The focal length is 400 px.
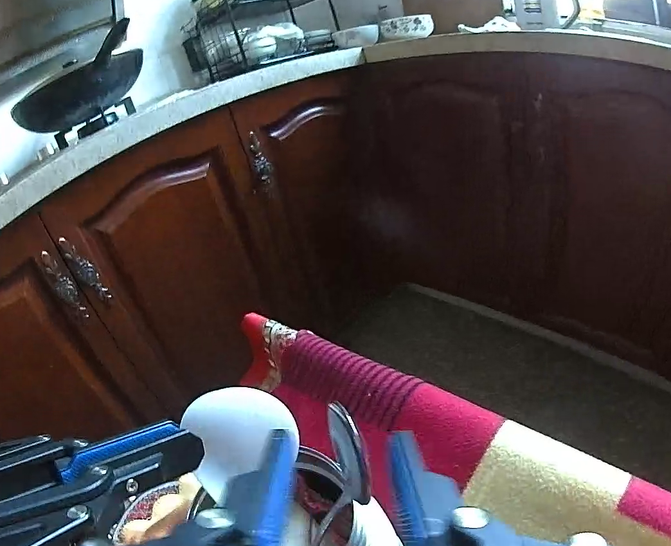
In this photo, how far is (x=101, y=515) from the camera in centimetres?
8.7

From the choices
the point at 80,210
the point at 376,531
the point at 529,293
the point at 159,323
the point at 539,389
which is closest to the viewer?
the point at 376,531

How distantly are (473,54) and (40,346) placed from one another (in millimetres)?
988

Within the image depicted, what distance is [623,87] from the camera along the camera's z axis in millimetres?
518

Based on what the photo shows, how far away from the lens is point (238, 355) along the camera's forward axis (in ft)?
2.83

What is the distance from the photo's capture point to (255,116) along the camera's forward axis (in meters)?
0.76

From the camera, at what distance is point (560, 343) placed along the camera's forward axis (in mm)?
930

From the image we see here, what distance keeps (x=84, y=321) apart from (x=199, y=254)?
25.5 centimetres

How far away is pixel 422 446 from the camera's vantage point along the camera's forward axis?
0.24 metres

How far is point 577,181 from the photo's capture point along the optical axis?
69.4 centimetres

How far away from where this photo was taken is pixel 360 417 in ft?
0.92

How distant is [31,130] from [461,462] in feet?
3.25

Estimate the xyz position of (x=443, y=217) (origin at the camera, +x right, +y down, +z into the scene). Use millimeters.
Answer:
(279, -149, 1005)

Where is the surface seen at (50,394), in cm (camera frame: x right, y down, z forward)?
(-52.0, 19.5, 56.1)

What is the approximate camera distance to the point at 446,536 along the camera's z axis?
0.223 ft

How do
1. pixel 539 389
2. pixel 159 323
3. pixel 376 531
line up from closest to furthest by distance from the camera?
pixel 376 531 → pixel 159 323 → pixel 539 389

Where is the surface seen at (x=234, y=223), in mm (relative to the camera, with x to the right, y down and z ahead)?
(-202, -104, 784)

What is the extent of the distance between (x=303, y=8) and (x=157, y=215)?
44.19 inches

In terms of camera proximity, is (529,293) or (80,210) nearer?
(80,210)

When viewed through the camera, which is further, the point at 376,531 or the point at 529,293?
the point at 529,293

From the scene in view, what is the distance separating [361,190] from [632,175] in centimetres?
65.8

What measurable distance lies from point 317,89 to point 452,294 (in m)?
0.68

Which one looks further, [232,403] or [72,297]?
[72,297]
